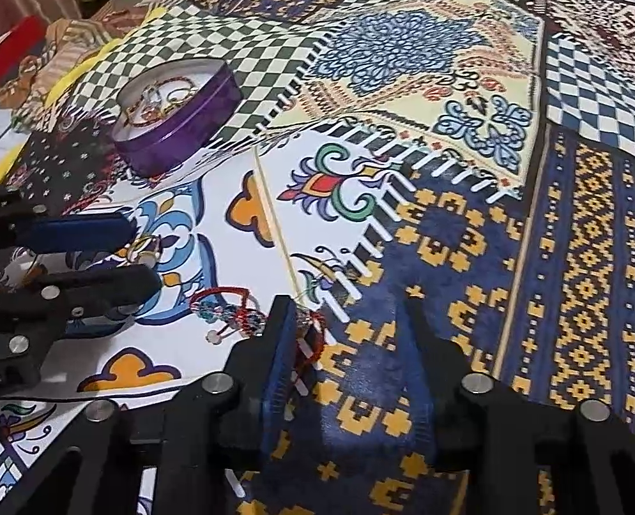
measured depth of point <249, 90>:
278 mm
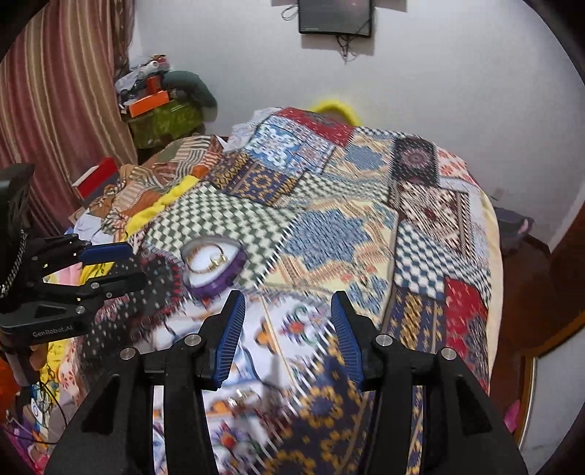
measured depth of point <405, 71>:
813 mm
